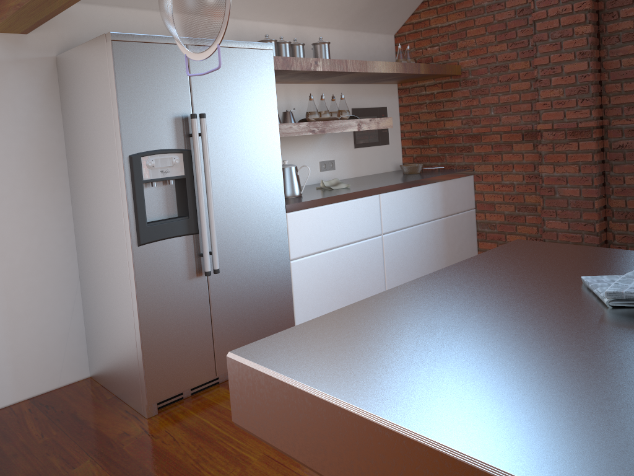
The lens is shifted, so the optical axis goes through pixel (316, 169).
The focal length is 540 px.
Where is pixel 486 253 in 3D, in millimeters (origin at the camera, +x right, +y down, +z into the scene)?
(459, 228, 1471)

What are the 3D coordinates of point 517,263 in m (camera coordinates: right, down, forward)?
(0.50, 0.23, 1.35)

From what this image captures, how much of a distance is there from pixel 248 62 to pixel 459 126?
7.27 ft

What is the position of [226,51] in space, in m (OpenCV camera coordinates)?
(-0.47, -0.61, 2.80)

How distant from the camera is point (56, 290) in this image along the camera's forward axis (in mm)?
2919

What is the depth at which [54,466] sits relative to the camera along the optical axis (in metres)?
2.20

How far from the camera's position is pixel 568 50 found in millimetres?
3664

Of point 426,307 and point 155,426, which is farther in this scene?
point 155,426

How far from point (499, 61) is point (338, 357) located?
374 centimetres

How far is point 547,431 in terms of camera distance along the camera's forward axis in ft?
2.05

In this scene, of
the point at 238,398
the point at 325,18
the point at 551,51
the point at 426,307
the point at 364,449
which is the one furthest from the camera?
the point at 325,18

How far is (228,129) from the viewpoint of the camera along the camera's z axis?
9.22 ft

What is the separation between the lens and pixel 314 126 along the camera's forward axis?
331 cm

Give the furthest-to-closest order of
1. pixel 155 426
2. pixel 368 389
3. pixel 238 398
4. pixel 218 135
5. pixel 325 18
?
pixel 325 18 → pixel 218 135 → pixel 155 426 → pixel 238 398 → pixel 368 389

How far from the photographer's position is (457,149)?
4.51 metres

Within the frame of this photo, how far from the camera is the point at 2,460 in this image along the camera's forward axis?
2.28 m

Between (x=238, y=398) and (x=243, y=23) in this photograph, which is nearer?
(x=238, y=398)

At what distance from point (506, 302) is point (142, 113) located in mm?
1913

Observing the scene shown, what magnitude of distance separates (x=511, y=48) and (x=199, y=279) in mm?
2861

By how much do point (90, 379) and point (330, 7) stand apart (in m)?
2.93

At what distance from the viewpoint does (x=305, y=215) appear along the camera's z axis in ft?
10.4

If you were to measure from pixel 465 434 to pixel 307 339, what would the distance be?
37 cm

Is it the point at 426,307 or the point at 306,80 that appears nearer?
the point at 426,307
